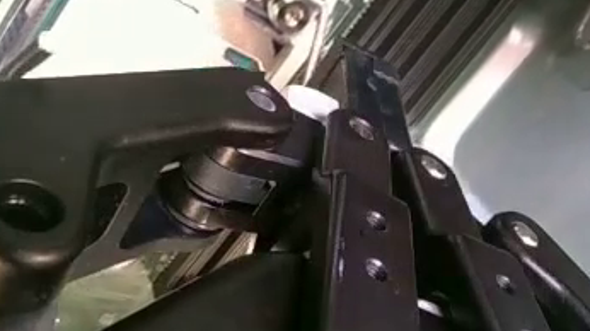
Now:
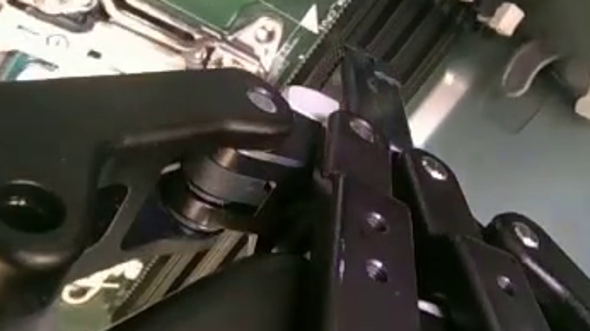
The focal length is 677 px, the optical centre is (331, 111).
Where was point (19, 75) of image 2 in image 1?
[67, 3]
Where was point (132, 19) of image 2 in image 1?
out of view
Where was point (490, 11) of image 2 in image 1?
out of view
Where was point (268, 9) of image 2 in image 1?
out of view
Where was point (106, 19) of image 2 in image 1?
out of view
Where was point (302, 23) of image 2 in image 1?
out of view
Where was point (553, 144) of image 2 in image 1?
out of view
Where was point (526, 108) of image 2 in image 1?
out of view
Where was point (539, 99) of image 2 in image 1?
out of view
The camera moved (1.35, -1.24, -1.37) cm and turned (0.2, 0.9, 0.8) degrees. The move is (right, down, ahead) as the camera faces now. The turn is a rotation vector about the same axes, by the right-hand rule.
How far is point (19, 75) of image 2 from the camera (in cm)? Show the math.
Match in image 1: (67, 3)
Lens distortion: small
With the camera's turn undone = (67, 3) rotated by (-0.2, -0.9, -0.8) degrees = (53, 9)
Shift in y = 9 − 75 = -66 px
Pixels from centre = 9 − 111 = -102 px
Depth = (focal length × move down − pixels from centre × move ahead) ÷ shift = (677 × (-1.24) − (-102) × (-1.37)) ÷ (-66) = (-839.48 − 139.74) ÷ (-66) = -979.22 ÷ (-66) = 14.8 cm
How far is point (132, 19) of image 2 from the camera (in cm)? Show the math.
Match in image 1: out of view, so can't triangulate
Depth by eye ≈ 14.8 cm
